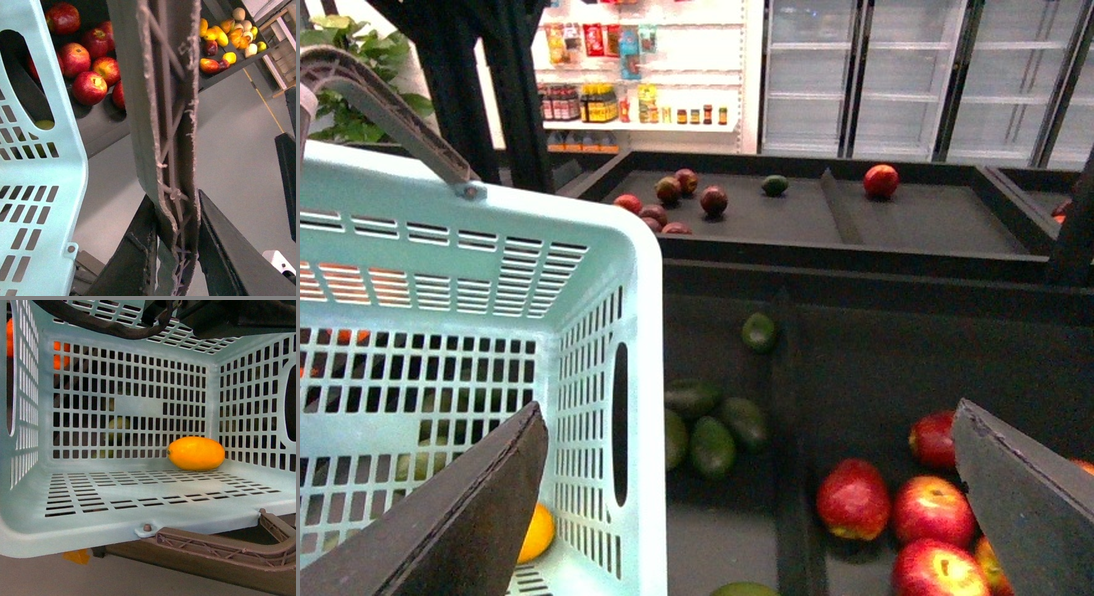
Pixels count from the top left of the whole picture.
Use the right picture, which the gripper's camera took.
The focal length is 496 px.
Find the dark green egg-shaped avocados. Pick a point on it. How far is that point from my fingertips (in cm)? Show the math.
Where the fingertips would meet: at (736, 416), depth ≈ 10.0 cm
Dark green egg-shaped avocados: at (714, 447), depth ≈ 62.8 cm
Ahead = object depth − fingertip depth = 62.8 − 10.0 = 52.8 cm
Right of the fingertips ≈ 1.5 cm
Down from the fingertips ≈ 16.0 cm
Distance = √(ahead² + right² + down²) = √(52.8² + 1.5² + 16.0²) = 55.2 cm
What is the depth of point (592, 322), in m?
0.39
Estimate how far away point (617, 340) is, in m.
0.34
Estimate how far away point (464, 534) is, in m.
0.07
